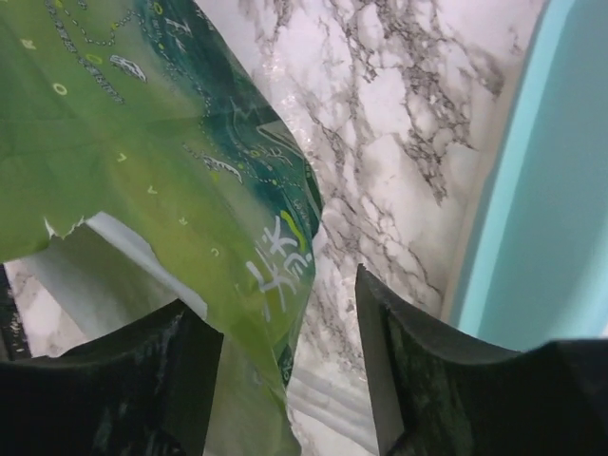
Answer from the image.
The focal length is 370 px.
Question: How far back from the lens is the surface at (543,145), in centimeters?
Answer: Roughly 21.4 cm

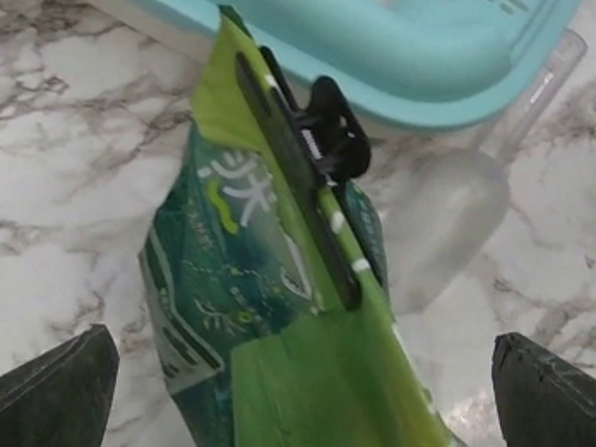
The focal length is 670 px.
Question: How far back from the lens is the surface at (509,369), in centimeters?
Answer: Roughly 13.4 cm

